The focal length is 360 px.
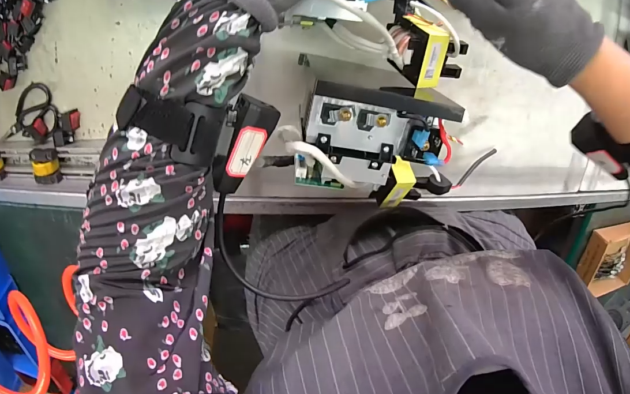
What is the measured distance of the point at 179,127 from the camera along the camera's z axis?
18.7 centimetres

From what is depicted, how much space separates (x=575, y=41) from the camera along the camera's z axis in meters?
0.157

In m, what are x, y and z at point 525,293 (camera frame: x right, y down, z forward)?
(0.149, 0.073, 0.216)

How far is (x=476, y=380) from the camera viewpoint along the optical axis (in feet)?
0.516

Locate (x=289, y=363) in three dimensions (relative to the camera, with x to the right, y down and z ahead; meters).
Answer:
(-0.018, 0.108, 0.213)

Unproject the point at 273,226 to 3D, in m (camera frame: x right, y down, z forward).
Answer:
(-0.062, 0.043, 0.518)

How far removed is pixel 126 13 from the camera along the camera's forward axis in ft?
1.291

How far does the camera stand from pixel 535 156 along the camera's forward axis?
47.1 centimetres

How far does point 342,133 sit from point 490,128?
0.266m

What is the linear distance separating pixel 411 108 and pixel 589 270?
641 millimetres

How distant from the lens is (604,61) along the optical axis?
0.513 ft

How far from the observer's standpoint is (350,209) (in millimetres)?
450

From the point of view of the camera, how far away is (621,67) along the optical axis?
154mm

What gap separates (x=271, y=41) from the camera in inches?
14.74

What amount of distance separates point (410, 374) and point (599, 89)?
222mm
